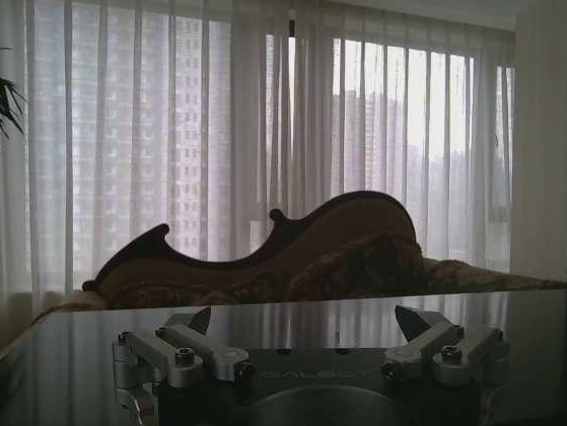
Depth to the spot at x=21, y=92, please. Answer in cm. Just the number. 222.0
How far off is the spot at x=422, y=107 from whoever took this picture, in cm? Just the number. 294.2
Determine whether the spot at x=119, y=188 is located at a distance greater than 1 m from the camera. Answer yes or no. yes
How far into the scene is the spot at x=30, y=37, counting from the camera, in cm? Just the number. 223.4
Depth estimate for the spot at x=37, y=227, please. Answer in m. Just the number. 2.246
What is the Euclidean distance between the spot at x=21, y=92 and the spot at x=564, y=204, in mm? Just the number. 3073
